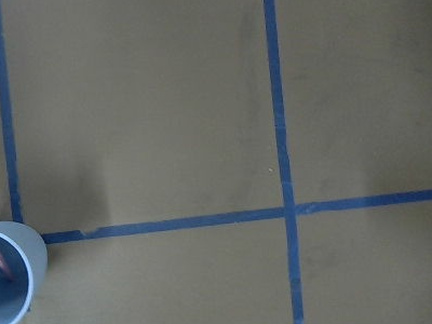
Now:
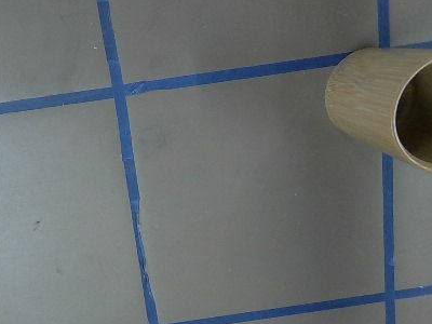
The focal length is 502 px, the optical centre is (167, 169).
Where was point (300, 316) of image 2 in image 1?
out of view
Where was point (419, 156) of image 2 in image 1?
out of view
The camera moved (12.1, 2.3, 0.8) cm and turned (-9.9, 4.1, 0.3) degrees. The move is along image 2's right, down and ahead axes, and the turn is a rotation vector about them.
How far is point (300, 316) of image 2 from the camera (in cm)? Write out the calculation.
Same point in image 1: out of view, so can't triangulate
Depth by eye ≈ 50.6 cm
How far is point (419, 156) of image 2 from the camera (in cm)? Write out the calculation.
Same point in image 1: out of view, so can't triangulate
Depth by eye ≈ 38.4 cm
